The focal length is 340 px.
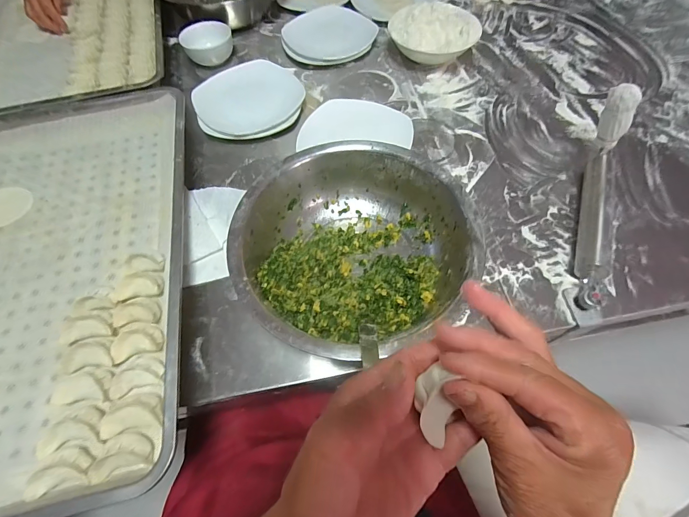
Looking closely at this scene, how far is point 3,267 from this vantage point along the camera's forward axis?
0.49m

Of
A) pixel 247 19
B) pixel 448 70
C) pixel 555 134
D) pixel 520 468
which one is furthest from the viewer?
pixel 247 19

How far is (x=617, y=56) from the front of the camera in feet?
2.23

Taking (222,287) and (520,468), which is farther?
(222,287)

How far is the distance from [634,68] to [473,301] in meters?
0.78

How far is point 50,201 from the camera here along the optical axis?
54.3 cm

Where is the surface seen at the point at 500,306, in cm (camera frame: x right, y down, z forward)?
(9.5, 2.9, 20.8)

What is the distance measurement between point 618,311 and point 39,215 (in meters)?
0.82

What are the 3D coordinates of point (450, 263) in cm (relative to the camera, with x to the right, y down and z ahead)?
(13.0, 0.6, 41.7)

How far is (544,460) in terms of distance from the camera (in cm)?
17.4

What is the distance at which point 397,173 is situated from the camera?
18.51 inches

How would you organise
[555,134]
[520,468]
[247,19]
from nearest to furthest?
[520,468], [555,134], [247,19]

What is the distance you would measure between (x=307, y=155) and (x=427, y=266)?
0.22m

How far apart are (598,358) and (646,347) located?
155mm

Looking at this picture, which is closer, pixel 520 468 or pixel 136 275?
pixel 520 468

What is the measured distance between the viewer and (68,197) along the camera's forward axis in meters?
0.54

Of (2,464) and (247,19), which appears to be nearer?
(2,464)

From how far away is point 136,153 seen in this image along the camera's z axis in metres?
0.58

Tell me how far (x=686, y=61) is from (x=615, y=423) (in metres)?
0.90

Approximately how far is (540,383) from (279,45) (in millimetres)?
813

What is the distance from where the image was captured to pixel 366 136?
57.3 centimetres

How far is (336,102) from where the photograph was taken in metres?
0.61

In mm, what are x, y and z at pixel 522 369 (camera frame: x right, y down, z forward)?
(93, 58, 179)
